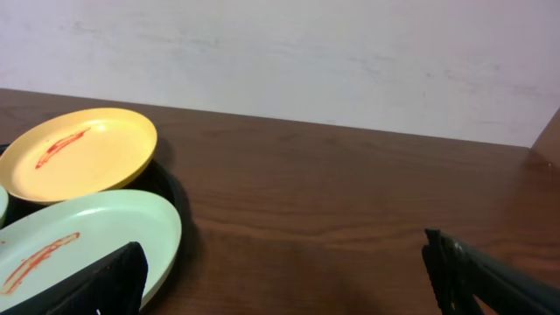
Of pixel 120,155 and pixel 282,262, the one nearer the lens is pixel 282,262.
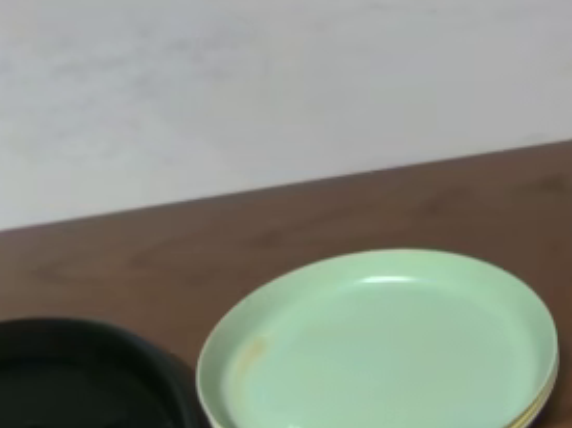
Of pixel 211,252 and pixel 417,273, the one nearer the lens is pixel 417,273.
